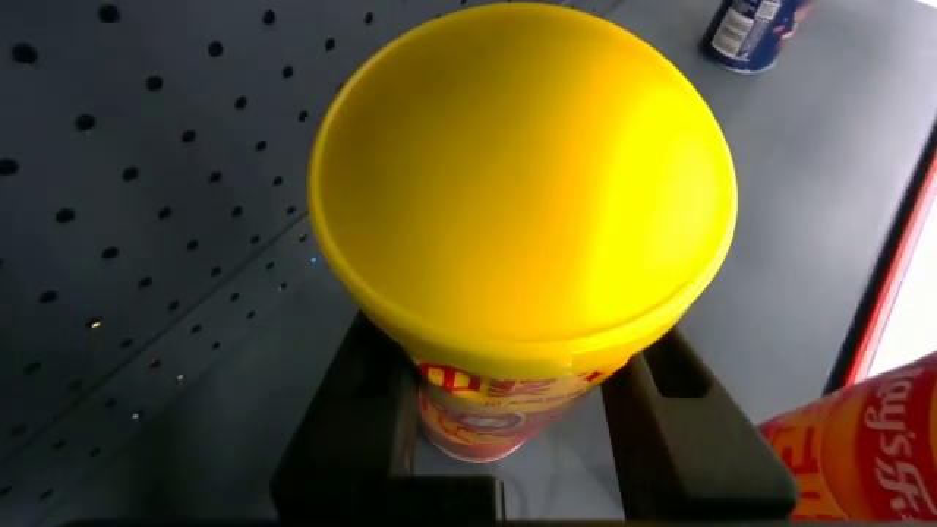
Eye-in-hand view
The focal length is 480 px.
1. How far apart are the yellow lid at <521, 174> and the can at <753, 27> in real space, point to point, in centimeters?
42.5 centimeters
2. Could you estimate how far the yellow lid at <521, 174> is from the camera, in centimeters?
6.6 centimeters
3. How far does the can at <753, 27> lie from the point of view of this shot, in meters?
0.379 meters
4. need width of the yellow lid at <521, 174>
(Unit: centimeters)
6.0 centimeters
